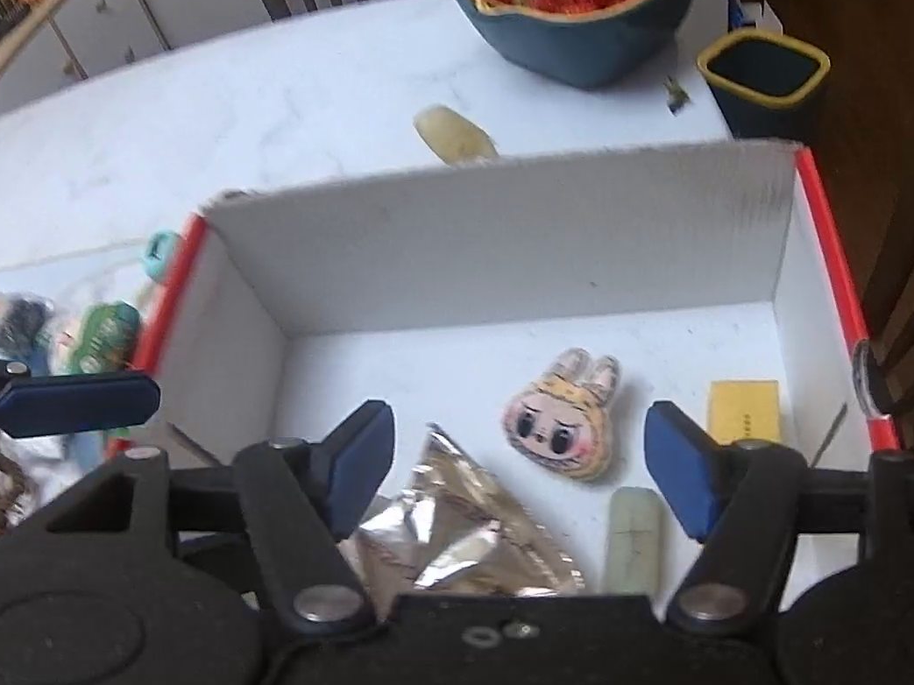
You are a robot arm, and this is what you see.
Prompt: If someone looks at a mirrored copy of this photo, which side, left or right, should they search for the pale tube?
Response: left

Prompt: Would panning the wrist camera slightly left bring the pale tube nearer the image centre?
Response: no

